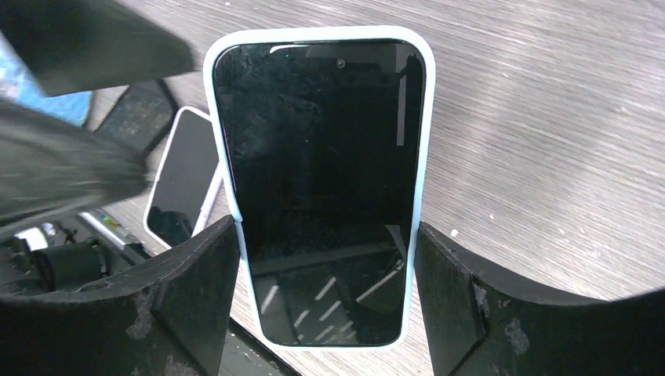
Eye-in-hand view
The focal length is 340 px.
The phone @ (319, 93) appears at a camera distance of 11 cm.
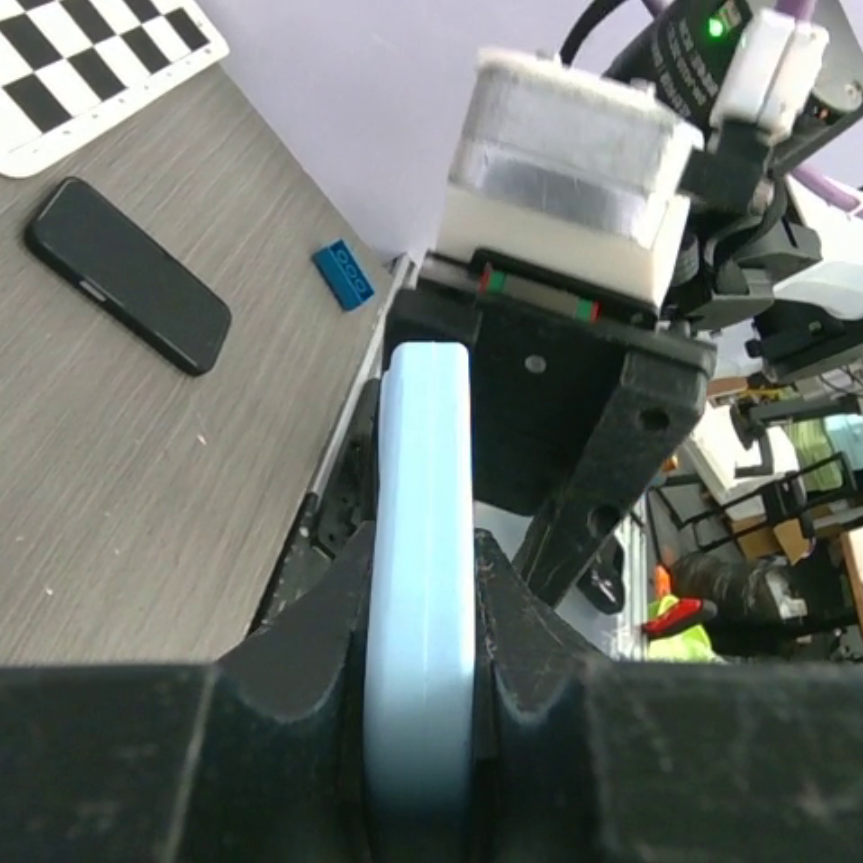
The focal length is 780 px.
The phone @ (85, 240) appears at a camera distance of 52 cm.
